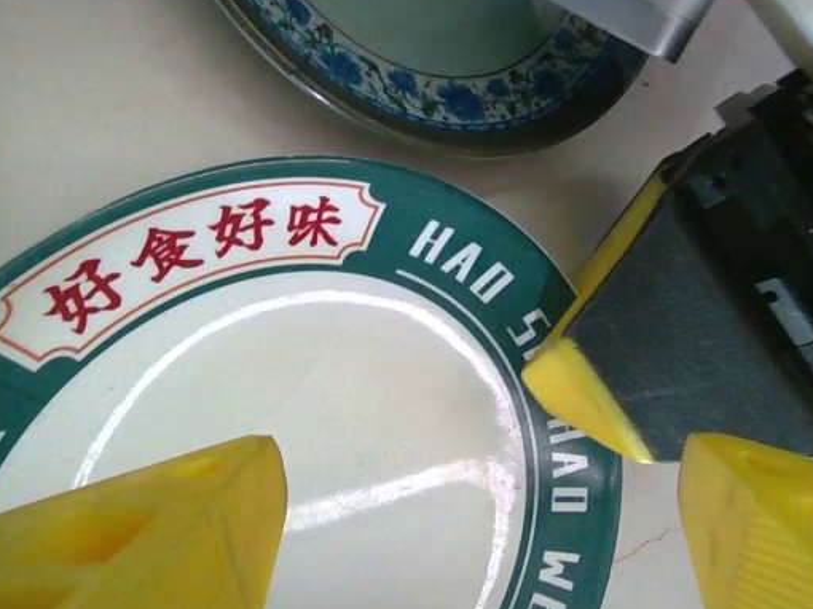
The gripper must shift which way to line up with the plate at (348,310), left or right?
left
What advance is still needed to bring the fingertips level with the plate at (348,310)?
60 mm
